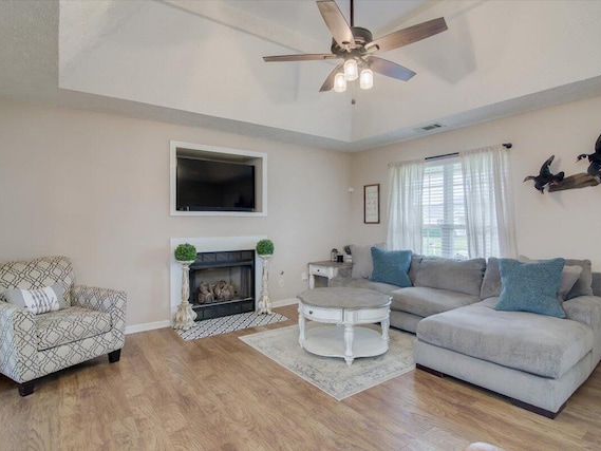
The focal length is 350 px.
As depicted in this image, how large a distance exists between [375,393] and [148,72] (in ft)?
12.1

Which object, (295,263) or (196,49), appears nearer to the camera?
(196,49)

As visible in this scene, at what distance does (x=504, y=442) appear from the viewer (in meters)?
2.03

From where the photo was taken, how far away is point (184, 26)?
11.4 feet

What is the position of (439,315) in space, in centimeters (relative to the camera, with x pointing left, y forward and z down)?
(-121, 299, 78)

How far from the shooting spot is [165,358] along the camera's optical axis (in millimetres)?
3280

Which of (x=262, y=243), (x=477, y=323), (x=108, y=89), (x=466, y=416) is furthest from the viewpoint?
(x=262, y=243)

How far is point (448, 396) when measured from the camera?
2561 mm

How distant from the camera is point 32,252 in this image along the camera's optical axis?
352 cm

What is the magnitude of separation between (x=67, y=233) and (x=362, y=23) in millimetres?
4019

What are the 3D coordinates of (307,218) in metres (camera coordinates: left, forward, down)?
(-0.12, 5.63, -0.12)

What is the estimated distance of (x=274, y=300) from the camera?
17.2 ft

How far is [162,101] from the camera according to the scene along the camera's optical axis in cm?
369

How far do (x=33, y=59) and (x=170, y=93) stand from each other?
1.26m

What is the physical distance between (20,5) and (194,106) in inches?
77.9

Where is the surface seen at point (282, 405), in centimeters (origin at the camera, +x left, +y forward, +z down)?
(13, 246, 128)

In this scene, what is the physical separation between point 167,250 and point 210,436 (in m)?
2.65

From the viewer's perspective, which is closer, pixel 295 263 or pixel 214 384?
pixel 214 384

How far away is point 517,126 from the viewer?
13.2 feet

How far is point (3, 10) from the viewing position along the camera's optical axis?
2.00 metres

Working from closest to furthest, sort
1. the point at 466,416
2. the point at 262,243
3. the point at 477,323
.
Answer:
the point at 466,416 → the point at 477,323 → the point at 262,243

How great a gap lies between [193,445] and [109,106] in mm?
3358

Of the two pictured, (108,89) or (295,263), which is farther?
(295,263)
